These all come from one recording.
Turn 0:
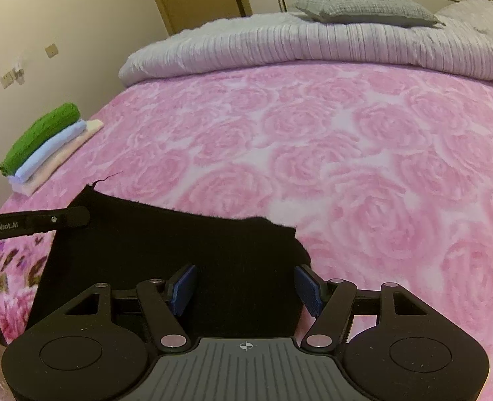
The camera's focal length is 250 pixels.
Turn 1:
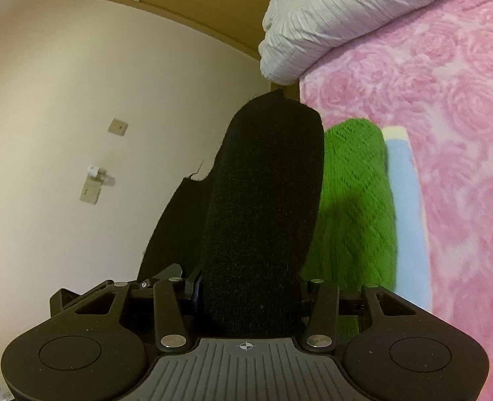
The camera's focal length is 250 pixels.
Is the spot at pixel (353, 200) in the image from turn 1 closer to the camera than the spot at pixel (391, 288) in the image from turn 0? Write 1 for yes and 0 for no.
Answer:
0
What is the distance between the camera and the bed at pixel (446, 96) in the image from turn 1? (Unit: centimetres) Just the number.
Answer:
27.8
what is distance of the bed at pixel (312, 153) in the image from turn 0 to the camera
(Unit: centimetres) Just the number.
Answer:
31.1
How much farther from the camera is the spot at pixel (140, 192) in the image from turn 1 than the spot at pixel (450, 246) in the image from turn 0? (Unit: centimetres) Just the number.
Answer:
92.2
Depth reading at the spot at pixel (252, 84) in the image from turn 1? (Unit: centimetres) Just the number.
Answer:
164.7
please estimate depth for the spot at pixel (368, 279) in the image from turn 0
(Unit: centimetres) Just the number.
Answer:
17.0
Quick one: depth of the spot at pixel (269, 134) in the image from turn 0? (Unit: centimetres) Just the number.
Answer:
36.9
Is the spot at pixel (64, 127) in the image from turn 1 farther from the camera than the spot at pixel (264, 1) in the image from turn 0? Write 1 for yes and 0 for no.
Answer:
0
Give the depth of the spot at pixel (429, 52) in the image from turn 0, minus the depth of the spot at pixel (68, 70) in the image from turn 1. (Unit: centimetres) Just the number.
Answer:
-61.1
